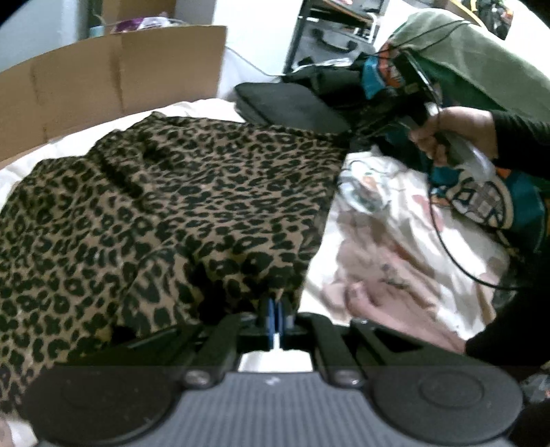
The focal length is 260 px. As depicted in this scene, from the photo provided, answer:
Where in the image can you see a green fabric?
[481,62]

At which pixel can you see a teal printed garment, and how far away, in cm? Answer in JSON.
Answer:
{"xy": [488, 203], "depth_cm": 35.8}

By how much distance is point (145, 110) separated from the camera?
49.0cm

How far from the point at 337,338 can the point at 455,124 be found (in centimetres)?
31.0

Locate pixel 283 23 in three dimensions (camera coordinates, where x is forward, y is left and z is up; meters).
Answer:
(0.461, -0.021, 0.540)

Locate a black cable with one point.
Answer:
[443, 241]

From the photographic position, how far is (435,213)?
0.412 m

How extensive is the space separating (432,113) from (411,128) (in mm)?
41

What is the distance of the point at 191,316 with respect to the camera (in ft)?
0.734

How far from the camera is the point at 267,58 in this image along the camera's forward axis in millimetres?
527

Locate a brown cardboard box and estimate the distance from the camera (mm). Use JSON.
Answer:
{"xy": [113, 79], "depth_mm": 392}

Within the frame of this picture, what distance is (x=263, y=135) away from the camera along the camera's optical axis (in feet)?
1.380

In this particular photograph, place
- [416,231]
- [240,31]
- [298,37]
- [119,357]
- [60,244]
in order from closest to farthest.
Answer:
[119,357] → [60,244] → [416,231] → [240,31] → [298,37]

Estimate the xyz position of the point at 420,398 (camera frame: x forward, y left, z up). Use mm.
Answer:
(45, -35, -37)

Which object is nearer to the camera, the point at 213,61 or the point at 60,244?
the point at 60,244

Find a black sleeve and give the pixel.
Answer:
(523, 138)

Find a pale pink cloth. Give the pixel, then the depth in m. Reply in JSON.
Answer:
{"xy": [388, 272], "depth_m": 0.318}

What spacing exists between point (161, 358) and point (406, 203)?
44.6 centimetres

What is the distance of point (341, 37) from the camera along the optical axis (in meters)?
0.592

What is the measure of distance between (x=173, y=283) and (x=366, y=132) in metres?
0.318

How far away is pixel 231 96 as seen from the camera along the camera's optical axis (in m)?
0.567

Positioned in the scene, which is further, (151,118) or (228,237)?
(151,118)

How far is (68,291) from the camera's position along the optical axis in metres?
0.202
